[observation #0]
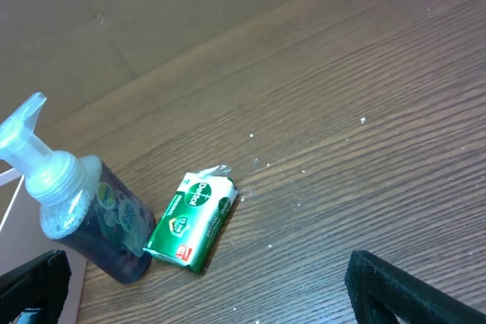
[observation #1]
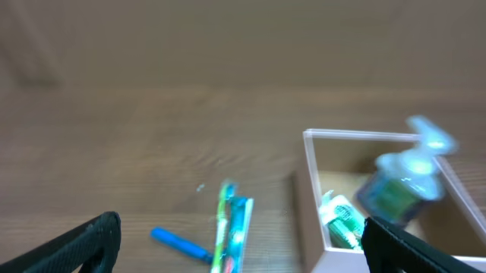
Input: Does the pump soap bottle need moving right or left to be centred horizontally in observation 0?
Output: right
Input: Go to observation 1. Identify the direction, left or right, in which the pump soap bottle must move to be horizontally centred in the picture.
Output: left
